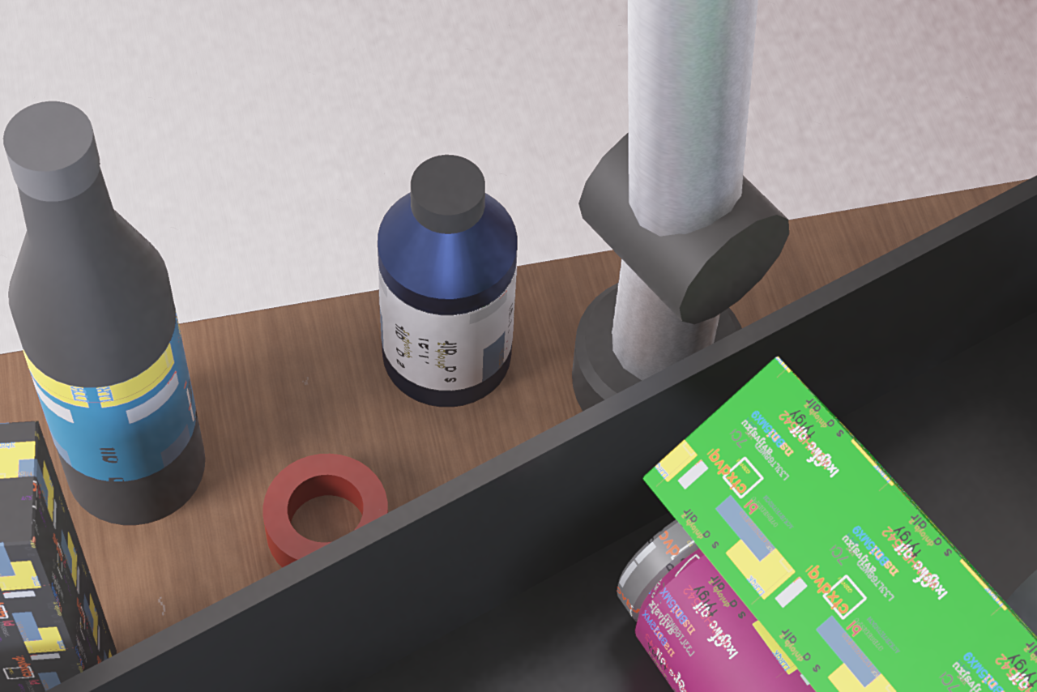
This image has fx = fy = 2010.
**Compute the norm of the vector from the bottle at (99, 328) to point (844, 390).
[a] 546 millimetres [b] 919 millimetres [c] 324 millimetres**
[c] 324 millimetres

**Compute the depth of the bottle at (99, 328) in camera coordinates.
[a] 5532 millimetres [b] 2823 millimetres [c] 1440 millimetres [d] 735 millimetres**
[d] 735 millimetres

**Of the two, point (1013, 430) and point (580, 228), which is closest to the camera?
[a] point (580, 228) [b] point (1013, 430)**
[b] point (1013, 430)

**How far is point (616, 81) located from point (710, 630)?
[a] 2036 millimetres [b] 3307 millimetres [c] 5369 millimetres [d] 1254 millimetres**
[d] 1254 millimetres

